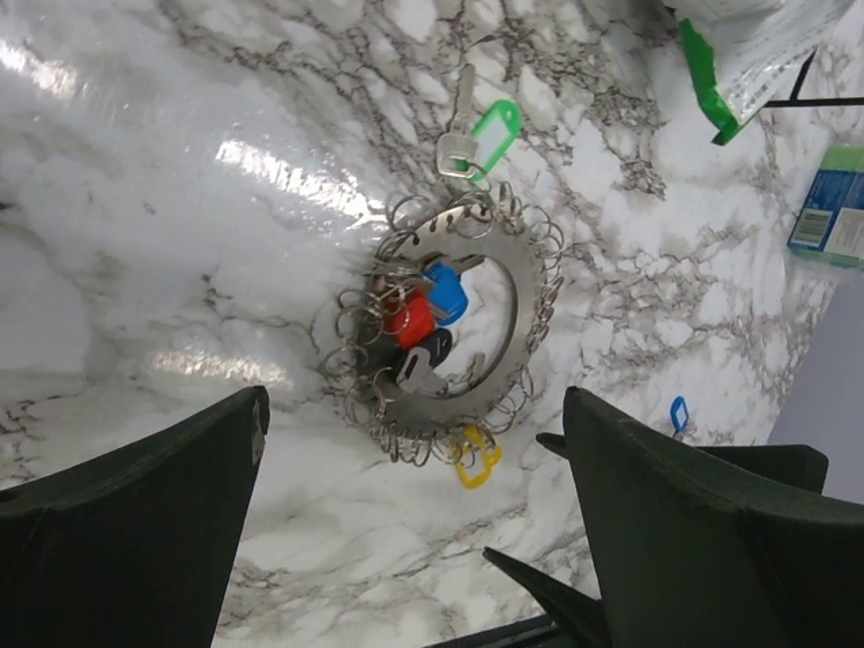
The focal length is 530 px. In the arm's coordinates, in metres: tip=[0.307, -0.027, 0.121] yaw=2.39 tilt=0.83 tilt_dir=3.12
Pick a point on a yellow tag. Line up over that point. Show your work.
Yellow tag: pixel (490, 455)
Going straight down, the gripper lands at: (262, 306)
Gap right in the image ≈ 0.142 m
Gap up in the image ≈ -0.137 m
Image right, in the arm's axes = (cos(yaw), sin(yaw)) = (cos(2.39), sin(2.39)) = (-0.731, 0.683)
Image up, in the arm's axes = (-sin(yaw), cos(yaw)) = (-0.683, -0.731)
Move = gap right * image right + gap up * image up = 0.142 * (-0.731, 0.683) + (-0.137) * (-0.683, -0.731) = (-0.010, 0.197) m
New position = tip + move = (0.307, -0.027) + (-0.010, 0.197) = (0.297, 0.170) m
Distance to move = sqrt((-0.010)^2 + 0.197^2) = 0.197 m
Lined up already (within 0.02 m)? 0.197 >= 0.02, so no
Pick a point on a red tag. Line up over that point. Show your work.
Red tag: pixel (412, 324)
Going straight down, the gripper lands at: (262, 306)
Gap right in the image ≈ 0.065 m
Gap up in the image ≈ -0.018 m
Image right, in the arm's axes = (cos(yaw), sin(yaw)) = (cos(2.39), sin(2.39)) = (-0.731, 0.683)
Image up, in the arm's axes = (-sin(yaw), cos(yaw)) = (-0.683, -0.731)
Move = gap right * image right + gap up * image up = 0.065 * (-0.731, 0.683) + (-0.018) * (-0.683, -0.731) = (-0.035, 0.058) m
New position = tip + move = (0.307, -0.027) + (-0.035, 0.058) = (0.272, 0.031) m
Distance to move = sqrt((-0.035)^2 + 0.058^2) = 0.068 m
Lined up already (within 0.02 m)? 0.068 >= 0.02, so no
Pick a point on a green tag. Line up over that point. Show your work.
Green tag: pixel (496, 131)
Going straight down, the gripper lands at: (262, 306)
Gap right in the image ≈ 0.133 m
Gap up in the image ≈ 0.069 m
Image right, in the arm's axes = (cos(yaw), sin(yaw)) = (cos(2.39), sin(2.39)) = (-0.731, 0.683)
Image up, in the arm's axes = (-sin(yaw), cos(yaw)) = (-0.683, -0.731)
Move = gap right * image right + gap up * image up = 0.133 * (-0.731, 0.683) + 0.069 * (-0.683, -0.731) = (-0.144, 0.040) m
New position = tip + move = (0.307, -0.027) + (-0.144, 0.040) = (0.163, 0.013) m
Distance to move = sqrt((-0.144)^2 + 0.040^2) = 0.149 m
Lined up already (within 0.02 m)? 0.149 >= 0.02, so no
